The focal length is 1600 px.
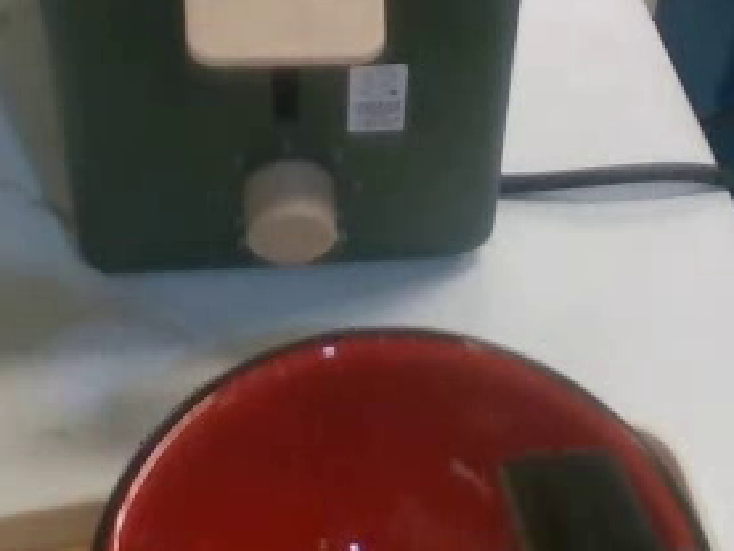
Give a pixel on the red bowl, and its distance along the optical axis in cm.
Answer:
(324, 501), 44.6 cm

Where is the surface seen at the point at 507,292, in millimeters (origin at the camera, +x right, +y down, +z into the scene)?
(45, 6, 521)

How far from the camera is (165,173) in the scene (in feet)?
1.54

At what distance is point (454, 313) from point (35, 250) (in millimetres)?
139

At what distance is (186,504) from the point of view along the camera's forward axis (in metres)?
0.42

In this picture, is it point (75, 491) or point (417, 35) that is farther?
point (75, 491)

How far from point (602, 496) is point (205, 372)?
0.34 metres

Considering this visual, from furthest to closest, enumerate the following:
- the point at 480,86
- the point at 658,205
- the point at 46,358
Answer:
the point at 658,205 → the point at 46,358 → the point at 480,86

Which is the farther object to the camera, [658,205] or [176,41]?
[658,205]

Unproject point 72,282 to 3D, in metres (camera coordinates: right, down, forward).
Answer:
(-0.095, 0.002, 0.515)

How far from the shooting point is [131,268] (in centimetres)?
51.3

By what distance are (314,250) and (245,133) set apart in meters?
0.04

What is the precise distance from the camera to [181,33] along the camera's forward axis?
42.1 centimetres

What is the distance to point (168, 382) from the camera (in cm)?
49.5

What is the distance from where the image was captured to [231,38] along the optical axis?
1.274ft

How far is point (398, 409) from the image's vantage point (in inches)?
17.31

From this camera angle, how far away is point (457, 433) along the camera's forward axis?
0.44 m
